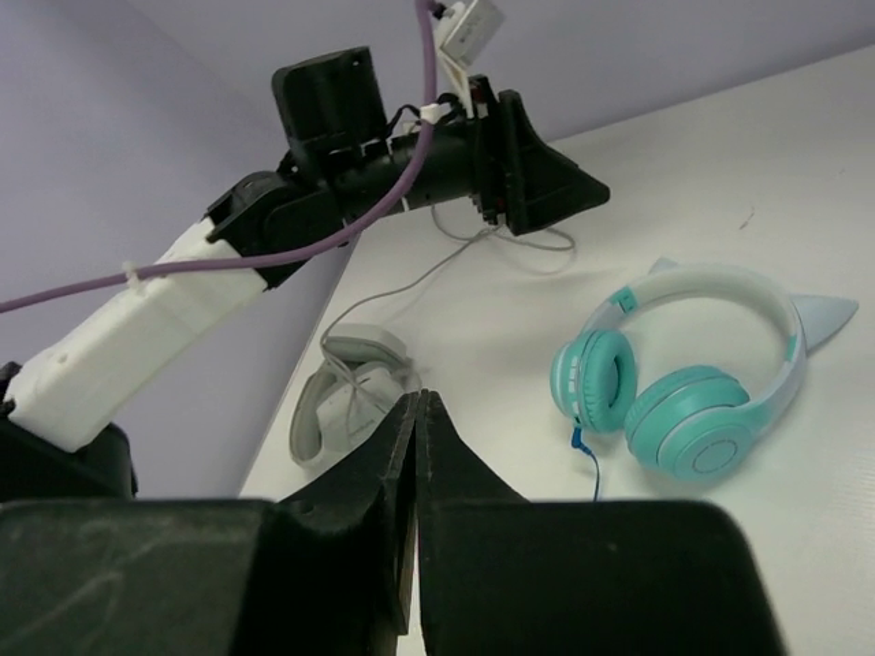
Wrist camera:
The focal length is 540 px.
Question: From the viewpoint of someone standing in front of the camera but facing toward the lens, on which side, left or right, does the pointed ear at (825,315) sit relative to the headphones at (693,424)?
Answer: left

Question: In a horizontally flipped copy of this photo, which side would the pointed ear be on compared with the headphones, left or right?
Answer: left

